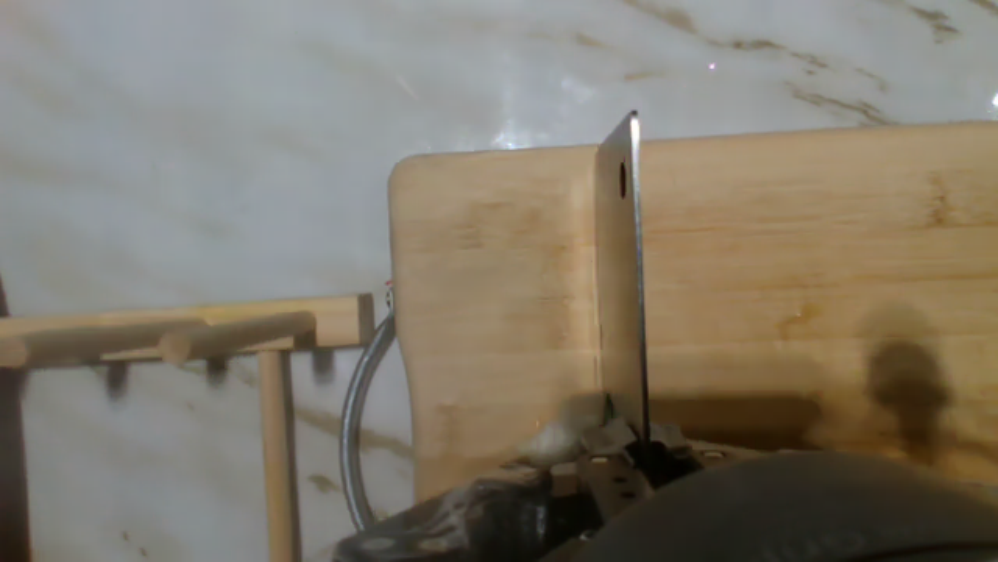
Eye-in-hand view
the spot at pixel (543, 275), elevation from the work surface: 5.3 cm
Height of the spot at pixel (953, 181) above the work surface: 5.8 cm
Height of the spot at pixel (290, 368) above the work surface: 0.0 cm
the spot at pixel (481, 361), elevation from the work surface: 5.3 cm
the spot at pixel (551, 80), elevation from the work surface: 0.0 cm
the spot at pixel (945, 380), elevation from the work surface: 5.9 cm
